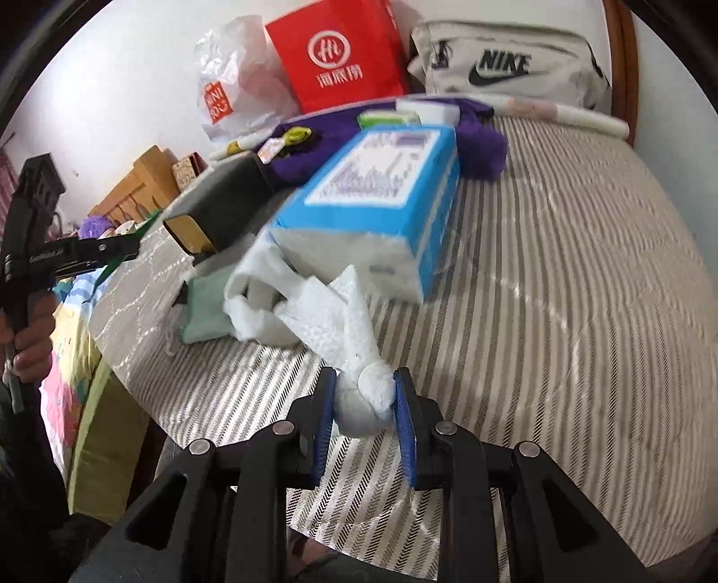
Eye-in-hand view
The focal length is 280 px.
Prompt: How far back from the lens is the surface at (x=440, y=238) (m)?
Response: 0.179 m

Prompt: depth of the surface at (x=243, y=107)
(Unit: m)
Response: 0.437 m

Prompt: quick q: the surface at (x=418, y=364) under 0.23 m from the cam? Write 1 for yes and 0 for no.
Response: 1

Prompt: From the viewpoint of this shot, is the surface at (x=164, y=337) under 0.09 m away? Write 1 for yes and 0 for no.
Response: 0

Prompt: Has the surface at (x=387, y=277) got more than 0.1 m of space between it and the camera? Write 1 for yes and 0 for no.
Response: 1

Prompt: How far is the surface at (x=435, y=227) from where the picture was taken (m)?
Response: 0.165 m

